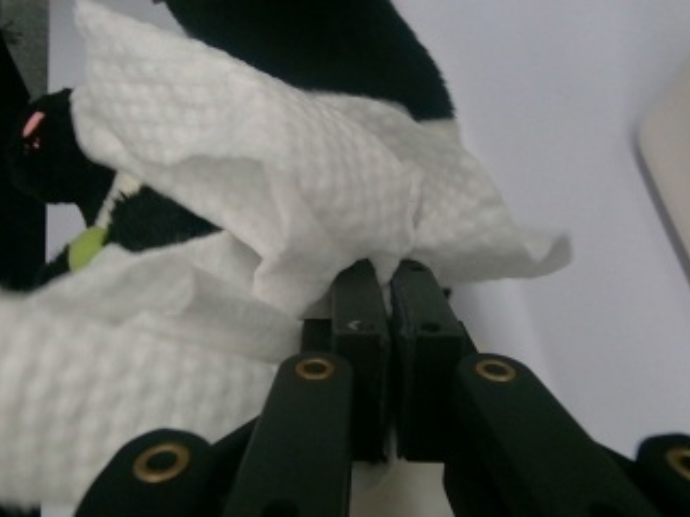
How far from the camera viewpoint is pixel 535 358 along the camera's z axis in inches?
8.70

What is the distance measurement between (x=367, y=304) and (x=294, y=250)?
2.0 cm

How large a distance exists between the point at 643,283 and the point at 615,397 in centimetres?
6.2

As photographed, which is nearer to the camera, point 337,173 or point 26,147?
point 337,173

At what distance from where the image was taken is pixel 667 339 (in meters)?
0.228

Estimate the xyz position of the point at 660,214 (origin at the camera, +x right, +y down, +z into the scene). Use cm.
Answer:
(17.0, -2.4, 25.6)

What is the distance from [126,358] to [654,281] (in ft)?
0.817

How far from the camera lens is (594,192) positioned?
0.850ft

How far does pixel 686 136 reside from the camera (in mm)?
230

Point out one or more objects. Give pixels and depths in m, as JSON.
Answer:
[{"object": "white wipe", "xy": [305, 184], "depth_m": 0.092}]

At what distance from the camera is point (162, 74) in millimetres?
106

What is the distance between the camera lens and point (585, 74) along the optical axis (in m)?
0.292

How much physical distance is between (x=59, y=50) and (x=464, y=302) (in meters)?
0.280

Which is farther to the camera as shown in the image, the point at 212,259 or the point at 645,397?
the point at 645,397

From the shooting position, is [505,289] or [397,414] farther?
[505,289]

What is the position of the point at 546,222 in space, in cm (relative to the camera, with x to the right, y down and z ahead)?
(10.6, -1.9, 25.0)

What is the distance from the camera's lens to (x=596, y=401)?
0.214 m

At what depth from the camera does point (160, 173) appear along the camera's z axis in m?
0.107
